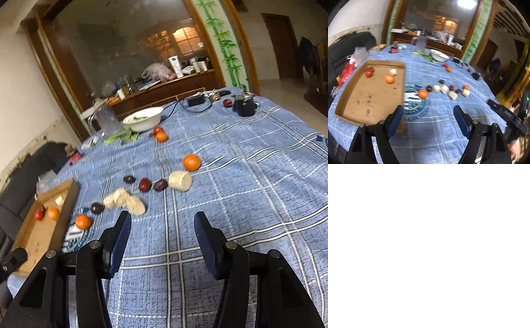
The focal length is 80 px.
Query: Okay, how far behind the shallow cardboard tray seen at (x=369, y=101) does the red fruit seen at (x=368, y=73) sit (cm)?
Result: 5.6cm.
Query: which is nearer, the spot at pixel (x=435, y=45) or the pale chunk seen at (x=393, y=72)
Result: The pale chunk seen at (x=393, y=72).
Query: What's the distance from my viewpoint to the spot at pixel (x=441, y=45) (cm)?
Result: 100.5cm.
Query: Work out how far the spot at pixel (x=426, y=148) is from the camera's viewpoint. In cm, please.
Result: 13.9cm.
